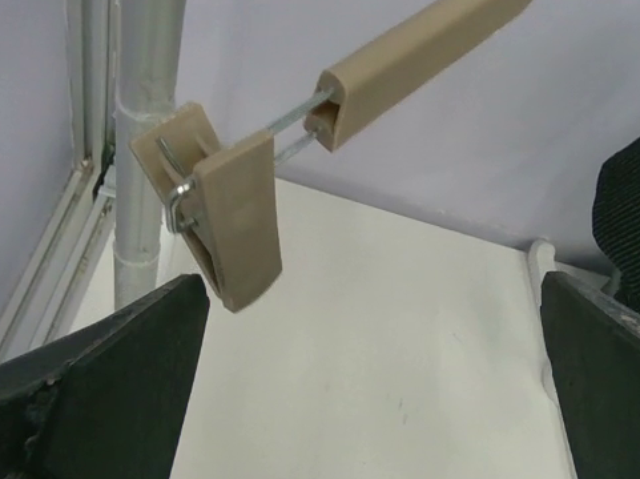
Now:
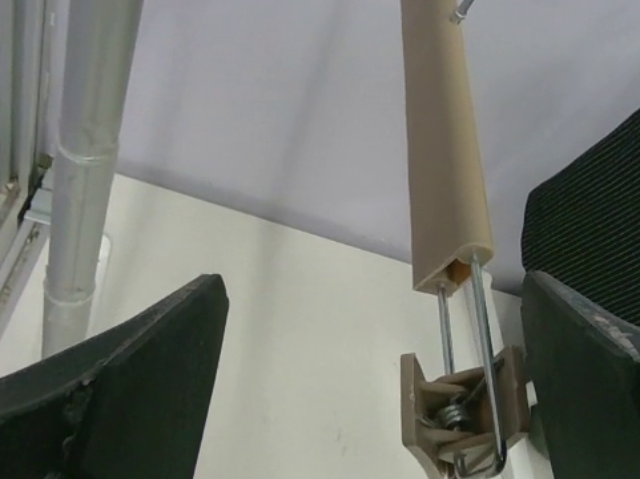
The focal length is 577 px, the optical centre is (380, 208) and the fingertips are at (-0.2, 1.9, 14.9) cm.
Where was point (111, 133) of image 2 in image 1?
[167, 91]
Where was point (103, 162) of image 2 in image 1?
[160, 120]
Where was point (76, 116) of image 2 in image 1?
[134, 73]
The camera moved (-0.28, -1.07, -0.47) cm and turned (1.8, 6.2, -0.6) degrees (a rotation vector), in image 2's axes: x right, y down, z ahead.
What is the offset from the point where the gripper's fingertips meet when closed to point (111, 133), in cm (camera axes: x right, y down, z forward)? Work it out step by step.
Same point in image 1: (167, 91)
Lens distortion: small
Without the rotation = (167, 91) rotated by (-1.8, -6.2, 0.6) degrees = (96, 102)
Shift in y = 102 - 133 = -31 px
Pixels from centre = 102 - 208 = -106 px
Depth = (focal length * move down - pixels from centre * move ahead) / shift = (577 * (-1.07) - (-106) * (-0.47)) / (-31) = (-617.39 - 49.82) / (-31) = -667.21 / (-31) = 21.5 cm
Right of the camera = (x - centre x) * depth / focal length = (111 - 380) * 21.5 / 577 = -10.0 cm
Down from the camera = (y - centre y) * depth / focal length = (133 - 208) * 21.5 / 577 = -2.8 cm
Offset = (right, down, depth) - fingertips = (-10.0, -2.8, 21.5) - (-0.2, 1.9, 14.9) = (-9.8, -4.7, 6.6) cm
Between the fingers? no
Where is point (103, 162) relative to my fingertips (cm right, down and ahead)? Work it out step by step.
Same point in image 1: (160, 120)
Lens distortion: small
Without the rotation = (160, 120) rotated by (-1.8, -6.2, 0.6) degrees = (87, 132)
Shift in y = 132 - 162 = -30 px
Pixels from centre = 132 - 208 = -76 px
Depth = (focal length * move down - pixels from centre * move ahead) / shift = (577 * (-1.07) - (-76) * (-0.47)) / (-30) = (-617.39 - 35.72) / (-30) = -653.11 / (-30) = 21.8 cm
Right of the camera = (x - centre x) * depth / focal length = (103 - 380) * 21.8 / 577 = -10.5 cm
Down from the camera = (y - centre y) * depth / focal length = (162 - 208) * 21.8 / 577 = -1.7 cm
Offset = (right, down, depth) - fingertips = (-10.5, -1.7, 21.8) - (-0.2, 1.9, 14.9) = (-10.3, -3.6, 6.9) cm
Between the fingers? no
